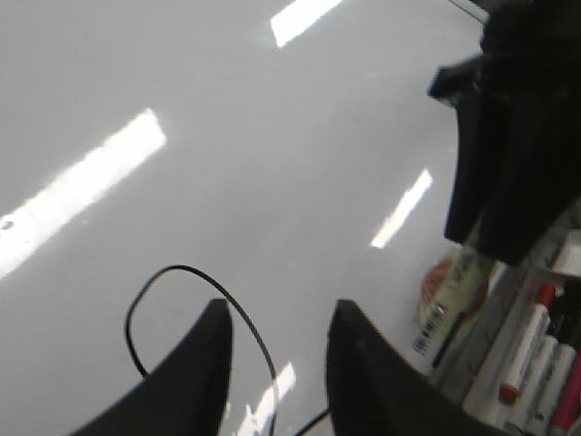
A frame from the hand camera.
distance point column 398, row 211 to point column 440, row 143 (meters): 0.084
less depth (point column 62, row 187 vs point column 247, row 43): point column 62, row 187
point column 126, row 205 compared to point column 440, row 143, nearer: point column 126, row 205
nearest pick (point column 169, row 265, point column 39, row 21): point column 169, row 265
